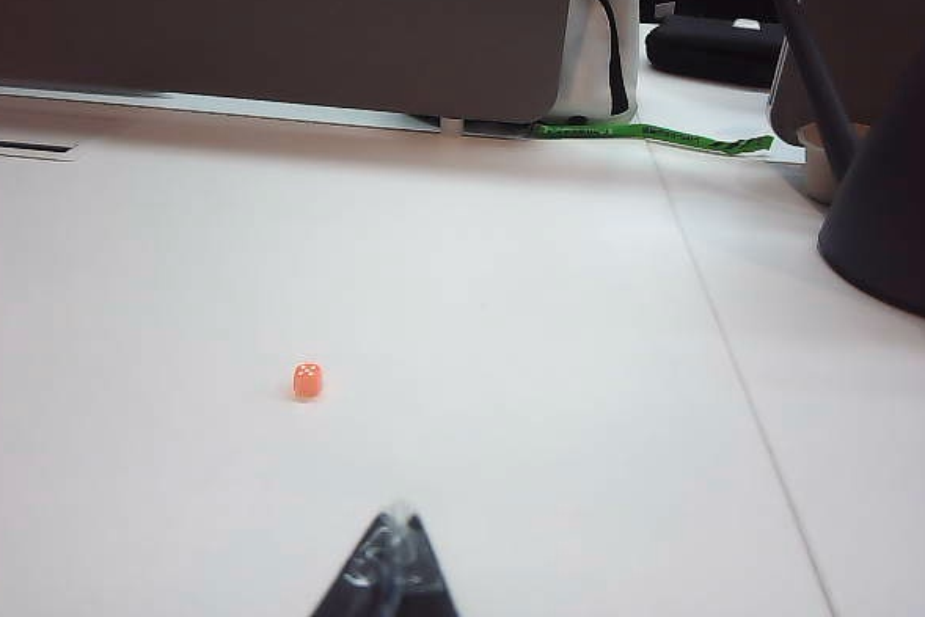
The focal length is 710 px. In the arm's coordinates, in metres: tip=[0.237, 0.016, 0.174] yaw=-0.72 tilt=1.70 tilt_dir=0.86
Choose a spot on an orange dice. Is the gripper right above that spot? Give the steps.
Orange dice: at (310, 379)
Where the gripper would land: below the image
Offset right in the image: about -0.065 m
Offset up in the image: about 0.218 m
Image right, in the arm's axes = (cos(yaw), sin(yaw)) = (cos(-0.72), sin(-0.72)) = (0.752, -0.659)
Image up, in the arm's axes = (-sin(yaw), cos(yaw)) = (0.659, 0.752)
Move = offset right * image right + offset up * image up = -0.065 * (0.752, -0.659) + 0.218 * (0.659, 0.752) = (0.095, 0.207) m
Target = tip + move = (0.237, 0.016) + (0.095, 0.207) = (0.332, 0.223) m
Distance to move = sqrt(0.095^2 + 0.207^2) = 0.228 m
Lined up (within 0.02 m)? 0.228 >= 0.02, so no
